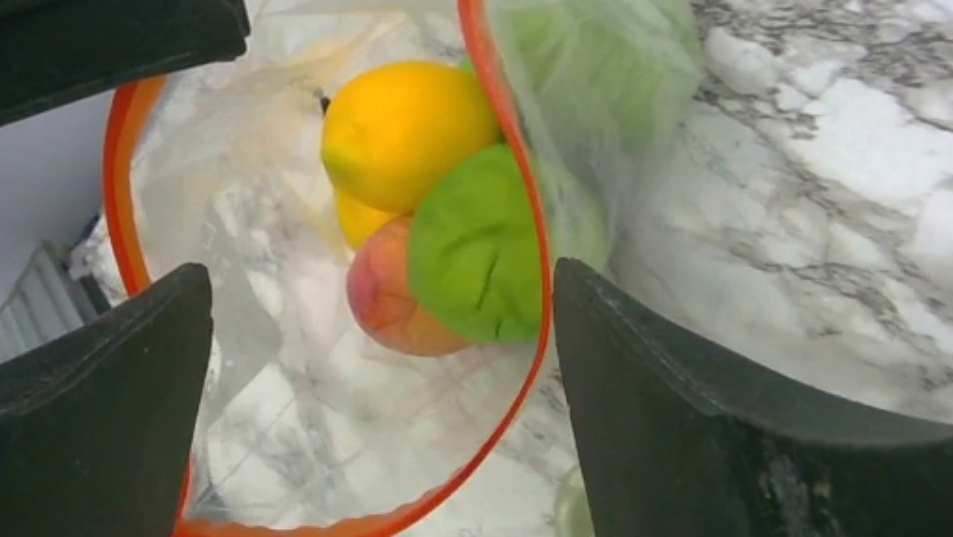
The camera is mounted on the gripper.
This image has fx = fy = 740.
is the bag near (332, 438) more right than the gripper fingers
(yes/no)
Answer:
no
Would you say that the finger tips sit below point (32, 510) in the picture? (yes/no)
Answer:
no
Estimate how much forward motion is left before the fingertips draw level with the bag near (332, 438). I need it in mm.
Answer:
74 mm
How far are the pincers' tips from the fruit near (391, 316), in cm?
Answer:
11.8 cm
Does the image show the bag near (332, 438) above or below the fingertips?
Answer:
below
